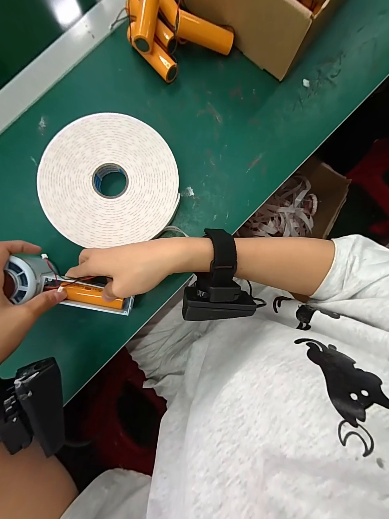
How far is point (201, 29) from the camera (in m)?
0.25
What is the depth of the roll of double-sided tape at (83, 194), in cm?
25.9
